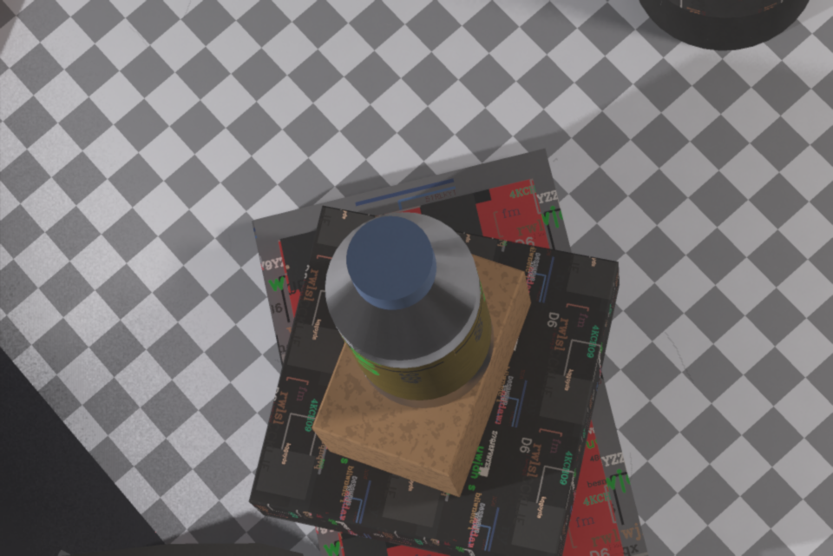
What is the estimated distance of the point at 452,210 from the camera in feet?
3.070

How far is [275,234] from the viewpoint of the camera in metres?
0.955

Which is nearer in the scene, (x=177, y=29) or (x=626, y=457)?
(x=626, y=457)

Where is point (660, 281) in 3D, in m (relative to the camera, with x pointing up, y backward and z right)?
(-0.002, -0.950, 0.111)

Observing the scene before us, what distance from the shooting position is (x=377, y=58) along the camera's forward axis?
0.994m

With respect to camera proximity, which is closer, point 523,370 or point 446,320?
point 446,320

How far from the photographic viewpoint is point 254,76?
3.274 ft

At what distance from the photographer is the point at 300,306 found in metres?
0.892

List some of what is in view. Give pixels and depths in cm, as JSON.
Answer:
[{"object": "bottle", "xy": [411, 308], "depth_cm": 72.8}]

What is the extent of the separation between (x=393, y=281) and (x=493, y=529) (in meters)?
0.180

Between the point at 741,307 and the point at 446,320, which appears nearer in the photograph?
the point at 446,320

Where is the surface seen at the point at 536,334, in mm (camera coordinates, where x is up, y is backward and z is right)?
(-23, -877, 50)

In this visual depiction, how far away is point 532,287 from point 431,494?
0.320ft

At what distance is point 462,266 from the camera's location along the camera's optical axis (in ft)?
2.439

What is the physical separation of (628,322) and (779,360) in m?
0.069

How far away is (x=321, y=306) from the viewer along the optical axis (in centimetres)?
89.1

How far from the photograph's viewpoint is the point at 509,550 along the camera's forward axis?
0.854m

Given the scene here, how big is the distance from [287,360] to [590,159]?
182 mm
